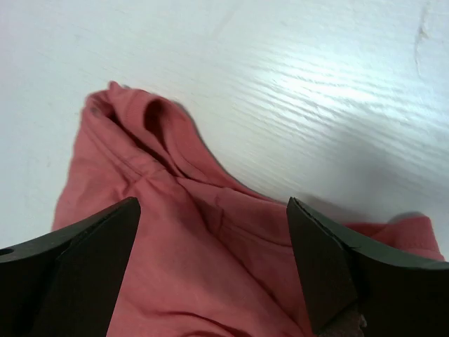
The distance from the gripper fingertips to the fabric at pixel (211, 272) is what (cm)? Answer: approximately 6.0 cm
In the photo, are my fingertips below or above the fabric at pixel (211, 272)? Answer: above
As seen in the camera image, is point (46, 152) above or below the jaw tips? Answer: above
